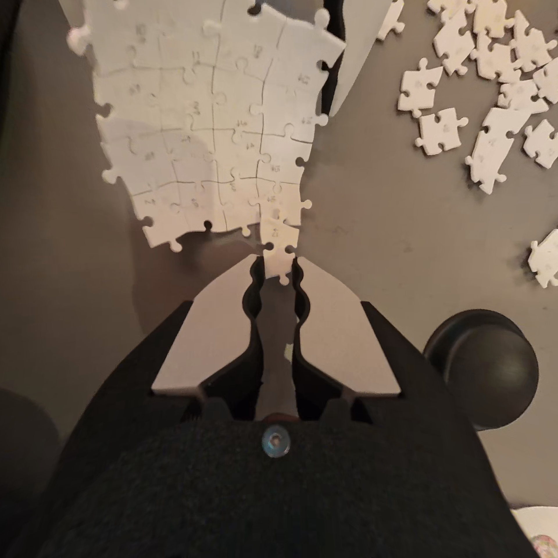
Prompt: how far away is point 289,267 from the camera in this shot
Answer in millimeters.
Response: The camera is 147 mm from point 289,267.

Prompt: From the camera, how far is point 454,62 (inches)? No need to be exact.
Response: I'd say 7 in.

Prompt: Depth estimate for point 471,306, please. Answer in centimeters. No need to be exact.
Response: Roughly 18 cm.

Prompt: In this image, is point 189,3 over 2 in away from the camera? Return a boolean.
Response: true

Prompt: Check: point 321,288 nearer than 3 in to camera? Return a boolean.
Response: false

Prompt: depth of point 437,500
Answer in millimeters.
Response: Roughly 42 mm from the viewpoint.

